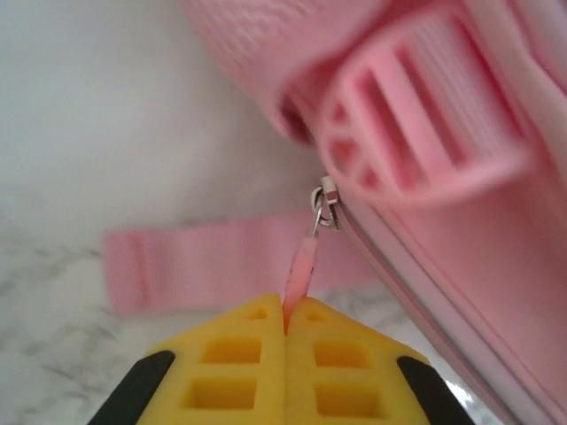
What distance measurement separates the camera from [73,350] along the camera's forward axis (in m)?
0.11

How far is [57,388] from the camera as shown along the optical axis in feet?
0.34

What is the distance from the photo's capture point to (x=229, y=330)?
7.4 centimetres

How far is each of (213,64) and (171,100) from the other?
0.79 inches

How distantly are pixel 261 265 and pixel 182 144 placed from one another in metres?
0.05

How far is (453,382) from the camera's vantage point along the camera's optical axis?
12.6 cm

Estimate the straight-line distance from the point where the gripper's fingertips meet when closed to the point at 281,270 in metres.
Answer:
0.03

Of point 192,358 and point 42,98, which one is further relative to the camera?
point 42,98

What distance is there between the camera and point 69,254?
0.356 feet

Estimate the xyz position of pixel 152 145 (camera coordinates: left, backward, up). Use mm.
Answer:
(43, -116, 22)

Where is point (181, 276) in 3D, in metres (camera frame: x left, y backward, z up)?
(0.032, -0.112, -0.021)

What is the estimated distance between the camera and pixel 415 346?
12.5cm

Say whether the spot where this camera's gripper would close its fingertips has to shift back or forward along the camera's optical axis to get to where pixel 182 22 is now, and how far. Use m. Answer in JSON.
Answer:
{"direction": "forward", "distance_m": 0.028}

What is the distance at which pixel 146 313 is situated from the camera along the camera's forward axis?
110 mm

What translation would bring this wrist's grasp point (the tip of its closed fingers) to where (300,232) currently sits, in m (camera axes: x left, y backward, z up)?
(-0.005, -0.027, 0.028)

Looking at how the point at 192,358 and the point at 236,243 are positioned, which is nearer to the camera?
the point at 192,358

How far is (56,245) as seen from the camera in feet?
0.35

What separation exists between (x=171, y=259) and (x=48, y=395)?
0.177 ft

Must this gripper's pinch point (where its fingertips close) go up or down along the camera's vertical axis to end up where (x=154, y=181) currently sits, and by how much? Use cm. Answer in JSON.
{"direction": "up", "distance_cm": 4.5}

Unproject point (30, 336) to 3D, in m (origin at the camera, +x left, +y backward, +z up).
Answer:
(0.076, -0.105, -0.038)

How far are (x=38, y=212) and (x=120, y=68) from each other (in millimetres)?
54

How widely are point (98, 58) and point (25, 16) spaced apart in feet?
0.09

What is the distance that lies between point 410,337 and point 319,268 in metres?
0.04

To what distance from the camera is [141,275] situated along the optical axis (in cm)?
11.1
